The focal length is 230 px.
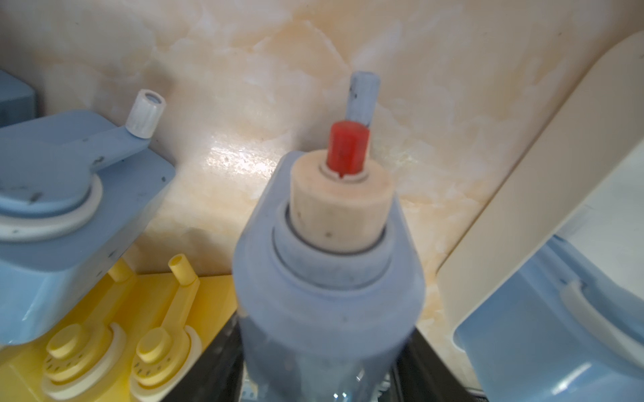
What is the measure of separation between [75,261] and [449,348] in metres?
0.300

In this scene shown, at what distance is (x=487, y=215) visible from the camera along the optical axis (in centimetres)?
14.1

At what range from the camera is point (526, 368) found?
0.359 ft

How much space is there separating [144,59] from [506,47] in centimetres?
17.0

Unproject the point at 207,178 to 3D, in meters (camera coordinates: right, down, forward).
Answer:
(-0.067, -0.009, 0.140)

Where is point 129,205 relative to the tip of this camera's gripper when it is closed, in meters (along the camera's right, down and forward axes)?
(-0.086, -0.046, 0.009)

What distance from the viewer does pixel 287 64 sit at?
0.108m

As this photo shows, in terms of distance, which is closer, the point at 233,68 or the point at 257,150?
the point at 233,68

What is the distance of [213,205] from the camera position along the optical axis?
15.1 centimetres

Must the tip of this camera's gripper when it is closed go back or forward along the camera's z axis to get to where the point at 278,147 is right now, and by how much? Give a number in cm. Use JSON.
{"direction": "forward", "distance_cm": 3.4}

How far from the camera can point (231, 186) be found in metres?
0.142

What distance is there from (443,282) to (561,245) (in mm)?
68

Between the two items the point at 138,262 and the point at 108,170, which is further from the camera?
the point at 138,262

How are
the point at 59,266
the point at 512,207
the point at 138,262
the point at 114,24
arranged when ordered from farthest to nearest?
1. the point at 138,262
2. the point at 512,207
3. the point at 114,24
4. the point at 59,266

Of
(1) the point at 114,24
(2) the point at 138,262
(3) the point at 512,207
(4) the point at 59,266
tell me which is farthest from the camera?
(2) the point at 138,262

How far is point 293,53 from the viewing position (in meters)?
0.106

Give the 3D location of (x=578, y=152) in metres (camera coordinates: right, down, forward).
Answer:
(0.116, -0.017, 0.099)

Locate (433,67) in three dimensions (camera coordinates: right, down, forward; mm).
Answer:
(56, -56, 106)

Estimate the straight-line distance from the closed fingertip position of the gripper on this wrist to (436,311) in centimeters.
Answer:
16.1

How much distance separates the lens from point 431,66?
106 millimetres

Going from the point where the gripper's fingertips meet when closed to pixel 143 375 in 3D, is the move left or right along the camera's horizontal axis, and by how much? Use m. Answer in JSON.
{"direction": "left", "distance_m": 0.088}

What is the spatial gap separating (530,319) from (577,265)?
0.040 m

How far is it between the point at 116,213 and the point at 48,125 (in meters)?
0.047

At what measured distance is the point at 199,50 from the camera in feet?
0.348

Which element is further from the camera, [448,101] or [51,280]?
[448,101]

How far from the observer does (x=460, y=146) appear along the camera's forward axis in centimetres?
12.5
